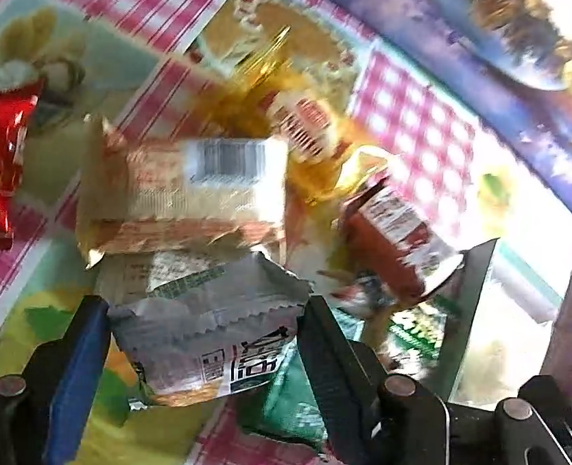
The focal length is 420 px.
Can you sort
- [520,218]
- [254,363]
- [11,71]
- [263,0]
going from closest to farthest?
[254,363] → [11,71] → [263,0] → [520,218]

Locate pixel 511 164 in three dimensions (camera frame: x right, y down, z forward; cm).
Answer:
(22.1, -5.9, 36.2)

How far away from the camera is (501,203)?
1.105 ft

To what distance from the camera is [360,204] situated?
0.796 feet

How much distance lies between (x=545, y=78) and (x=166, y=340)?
36.9 centimetres

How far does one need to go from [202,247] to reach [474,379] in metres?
0.194

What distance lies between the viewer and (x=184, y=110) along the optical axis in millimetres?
233

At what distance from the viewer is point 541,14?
0.266 meters

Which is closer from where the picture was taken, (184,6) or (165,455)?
(165,455)

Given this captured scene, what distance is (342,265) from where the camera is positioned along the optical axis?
0.822ft

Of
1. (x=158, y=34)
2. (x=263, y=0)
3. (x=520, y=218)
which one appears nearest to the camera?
(x=158, y=34)

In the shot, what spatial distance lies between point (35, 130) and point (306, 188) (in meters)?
0.150

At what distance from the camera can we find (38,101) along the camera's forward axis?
0.644 feet

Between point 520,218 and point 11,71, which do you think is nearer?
point 11,71

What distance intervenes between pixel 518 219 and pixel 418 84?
0.152m

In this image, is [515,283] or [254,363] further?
[515,283]

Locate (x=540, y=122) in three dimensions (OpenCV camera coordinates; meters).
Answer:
(0.247, -0.095, 0.338)

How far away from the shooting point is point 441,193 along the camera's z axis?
304 mm

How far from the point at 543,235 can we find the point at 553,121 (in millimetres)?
107

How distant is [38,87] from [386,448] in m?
0.198

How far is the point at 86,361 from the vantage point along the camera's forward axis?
0.087 meters

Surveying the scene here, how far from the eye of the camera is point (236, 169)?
174mm

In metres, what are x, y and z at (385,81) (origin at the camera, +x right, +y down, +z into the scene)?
(0.082, -0.116, 0.311)
